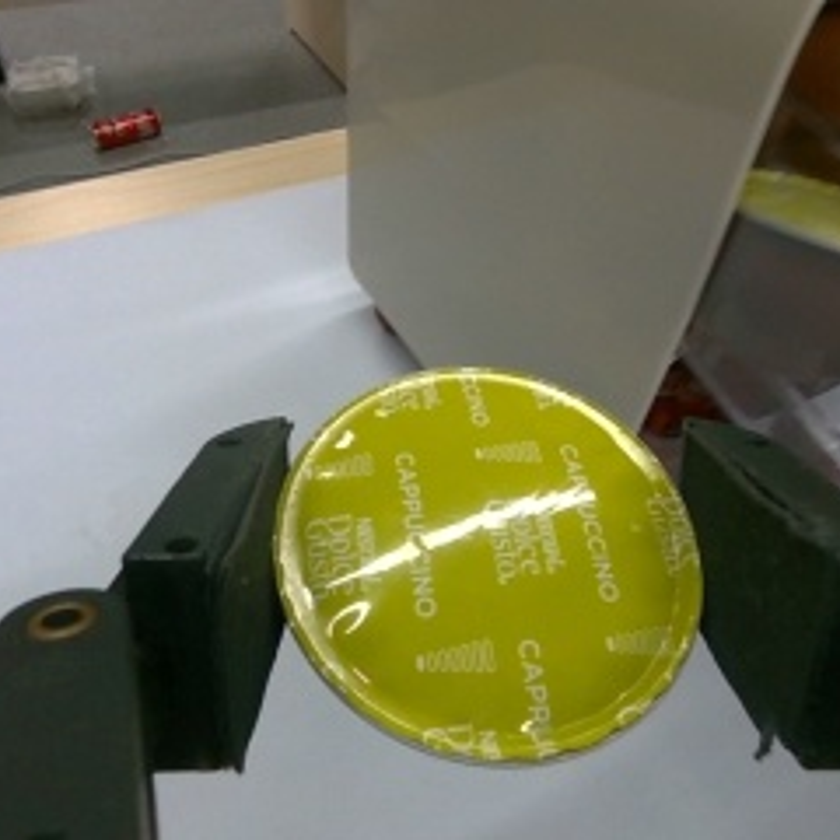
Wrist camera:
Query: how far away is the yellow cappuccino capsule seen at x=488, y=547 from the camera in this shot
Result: It's roughly 9.0 cm from the lens.
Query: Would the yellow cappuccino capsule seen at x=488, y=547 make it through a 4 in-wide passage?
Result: Yep
